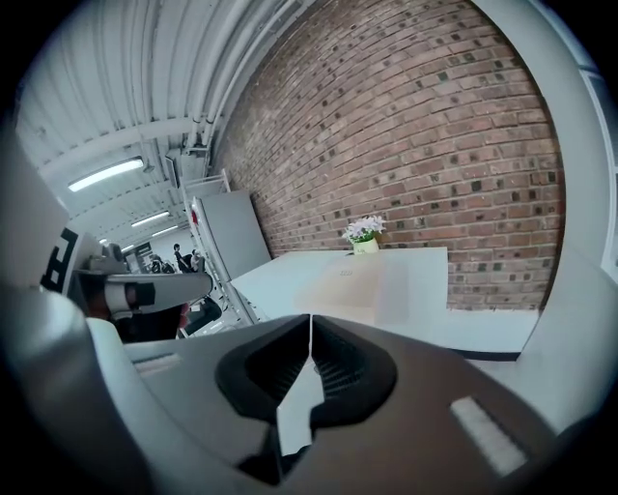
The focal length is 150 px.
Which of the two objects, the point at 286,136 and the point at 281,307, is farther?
the point at 286,136

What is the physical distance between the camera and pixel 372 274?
0.438m

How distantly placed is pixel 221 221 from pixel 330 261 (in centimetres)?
110.0

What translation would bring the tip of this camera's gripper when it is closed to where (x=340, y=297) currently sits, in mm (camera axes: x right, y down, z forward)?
(90, 94, 281)

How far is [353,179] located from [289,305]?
0.677 m

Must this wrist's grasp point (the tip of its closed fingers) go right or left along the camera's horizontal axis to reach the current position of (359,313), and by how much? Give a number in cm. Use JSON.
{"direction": "right", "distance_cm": 12.1}

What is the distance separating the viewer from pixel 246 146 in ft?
4.229

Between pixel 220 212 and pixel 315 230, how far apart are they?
94.1 centimetres

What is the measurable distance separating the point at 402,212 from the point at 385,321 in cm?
51.9

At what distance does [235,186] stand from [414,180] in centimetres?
204.2

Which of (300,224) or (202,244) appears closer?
(300,224)

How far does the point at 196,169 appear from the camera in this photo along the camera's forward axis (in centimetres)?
221.0

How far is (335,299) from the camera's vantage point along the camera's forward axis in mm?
389

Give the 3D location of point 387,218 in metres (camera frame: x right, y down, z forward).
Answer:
(0.382, -0.131, 0.667)

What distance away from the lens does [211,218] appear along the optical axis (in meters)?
1.191

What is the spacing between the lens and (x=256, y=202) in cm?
152.0

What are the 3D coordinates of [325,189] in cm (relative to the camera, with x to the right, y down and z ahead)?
(9.3, -34.0, 85.8)

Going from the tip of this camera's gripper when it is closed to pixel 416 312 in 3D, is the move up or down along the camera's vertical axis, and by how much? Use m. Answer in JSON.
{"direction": "down", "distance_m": 0.109}

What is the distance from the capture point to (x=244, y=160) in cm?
140.4

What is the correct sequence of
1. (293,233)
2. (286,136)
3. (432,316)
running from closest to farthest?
(432,316) → (286,136) → (293,233)

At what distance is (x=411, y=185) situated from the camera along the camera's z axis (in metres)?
0.536

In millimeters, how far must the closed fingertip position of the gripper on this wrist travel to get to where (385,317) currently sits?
305

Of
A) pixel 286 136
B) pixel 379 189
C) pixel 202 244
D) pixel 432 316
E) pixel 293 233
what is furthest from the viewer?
pixel 202 244

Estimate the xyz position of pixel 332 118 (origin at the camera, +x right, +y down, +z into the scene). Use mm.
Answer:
(119, -686, 642)

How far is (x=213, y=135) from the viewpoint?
1.689m

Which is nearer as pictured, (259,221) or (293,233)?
(293,233)

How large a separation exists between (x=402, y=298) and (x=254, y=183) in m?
1.575
